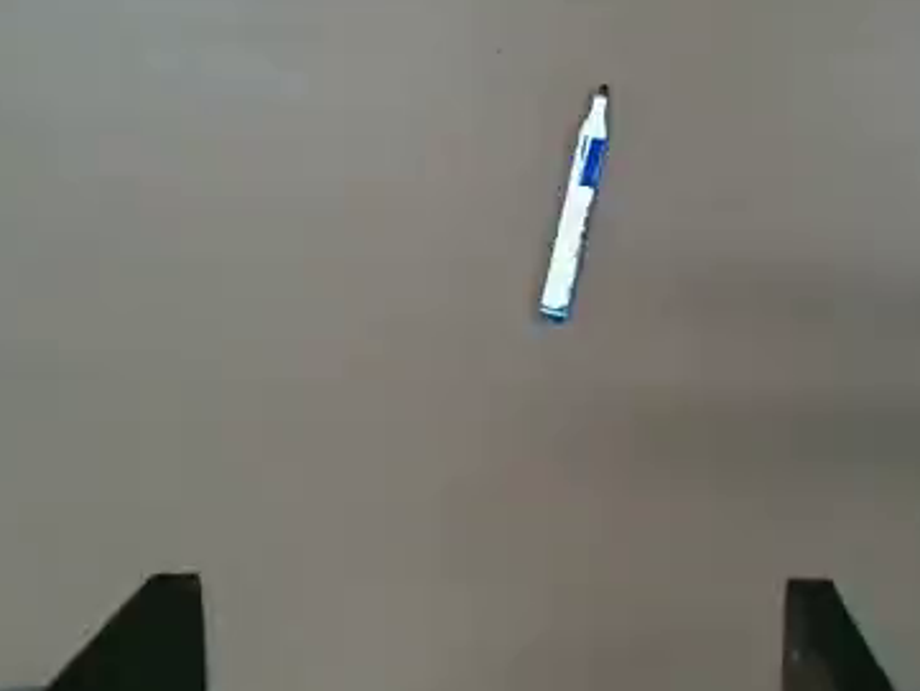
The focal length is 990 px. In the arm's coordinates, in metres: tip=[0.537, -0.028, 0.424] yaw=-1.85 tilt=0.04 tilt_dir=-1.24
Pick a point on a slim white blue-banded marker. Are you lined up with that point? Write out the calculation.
Slim white blue-banded marker: at (595, 131)
Going straight down, the gripper lands at: (526, 284)
Error right in the picture ≈ 0.039 m
Error up in the picture ≈ 0.087 m
Picture right, in the arm's axes = (cos(yaw), sin(yaw)) = (cos(-1.85), sin(-1.85)) = (-0.276, -0.961)
Picture up, in the arm's axes = (-sin(yaw), cos(yaw)) = (0.961, -0.276)
Move = error right × picture right + error up × picture up = 0.039 × (-0.276, -0.961) + 0.087 × (0.961, -0.276) = (0.073, -0.061) m
Target = tip + move = (0.537, -0.028) + (0.073, -0.061) = (0.610, -0.089) m
Distance to move = √(0.073² + (-0.061)²) = 0.095 m
Lined up (within 0.02 m)? 0.095 ≥ 0.02, so no
